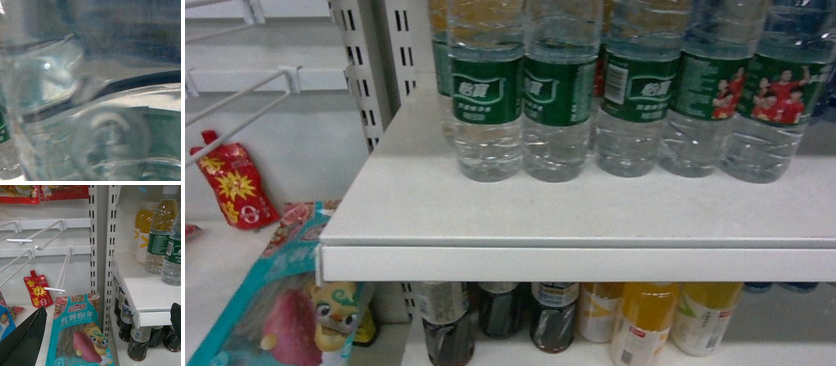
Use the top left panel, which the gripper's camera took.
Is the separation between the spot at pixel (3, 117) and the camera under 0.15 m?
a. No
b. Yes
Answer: a
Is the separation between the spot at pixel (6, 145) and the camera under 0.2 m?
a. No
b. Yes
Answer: a
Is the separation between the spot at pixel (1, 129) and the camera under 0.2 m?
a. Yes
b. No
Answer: b
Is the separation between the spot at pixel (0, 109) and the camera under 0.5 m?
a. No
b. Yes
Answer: b
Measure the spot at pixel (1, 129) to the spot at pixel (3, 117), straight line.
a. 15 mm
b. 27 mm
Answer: a
